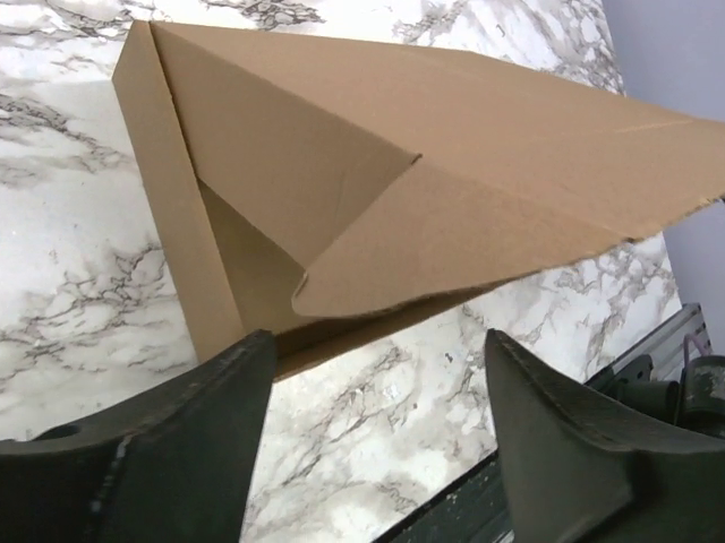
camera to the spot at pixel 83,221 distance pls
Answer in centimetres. That's 26.3 centimetres.
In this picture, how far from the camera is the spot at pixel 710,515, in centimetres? The depth is 4.4 centimetres.
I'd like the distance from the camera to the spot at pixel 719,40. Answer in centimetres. 64.3 centimetres or so.
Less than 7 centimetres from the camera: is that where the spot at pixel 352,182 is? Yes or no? no
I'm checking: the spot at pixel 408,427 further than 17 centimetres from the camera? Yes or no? yes
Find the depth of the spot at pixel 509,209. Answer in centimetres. Its depth is about 10.1 centimetres.
